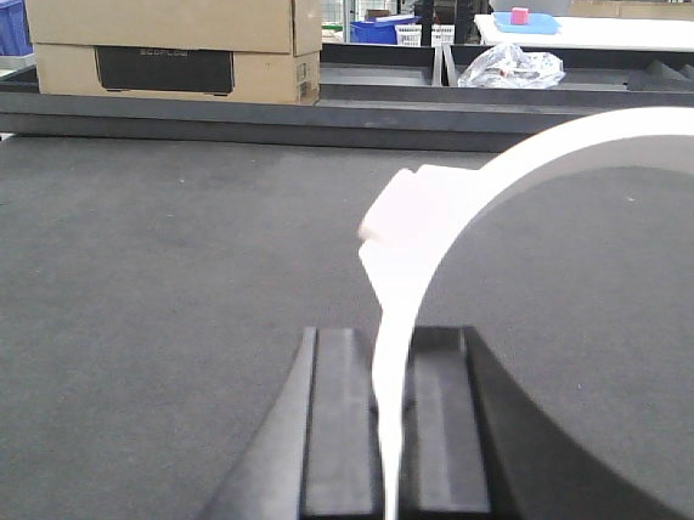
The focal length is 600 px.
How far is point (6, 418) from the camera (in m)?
0.484
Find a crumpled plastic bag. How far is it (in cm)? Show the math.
Pixel: (509, 65)
Edge pixels: (468, 66), (563, 66)
Apparent size = 563 - 468 = 95 px
Physical size ≈ 25.6 cm
Distance from the camera = focal length × physical size / apparent size = 600 × 25.6 / 95 = 161.7 cm
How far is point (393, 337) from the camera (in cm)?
10.7
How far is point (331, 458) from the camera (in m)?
0.079
